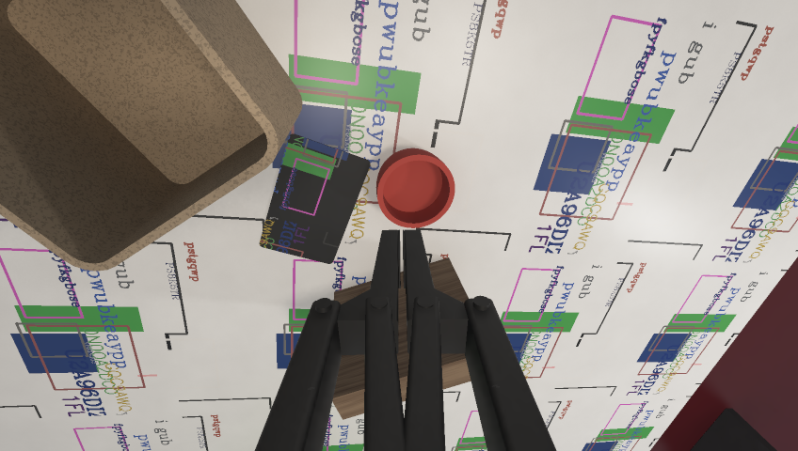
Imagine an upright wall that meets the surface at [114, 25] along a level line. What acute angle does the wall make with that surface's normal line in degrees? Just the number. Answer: 0
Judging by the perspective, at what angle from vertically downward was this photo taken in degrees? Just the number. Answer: 29
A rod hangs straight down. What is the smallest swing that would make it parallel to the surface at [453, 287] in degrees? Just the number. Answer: 0
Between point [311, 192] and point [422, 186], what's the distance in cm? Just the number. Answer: 8
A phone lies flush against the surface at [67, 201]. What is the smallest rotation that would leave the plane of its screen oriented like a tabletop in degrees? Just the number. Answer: 90
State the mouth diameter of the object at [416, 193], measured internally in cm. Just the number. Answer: 4
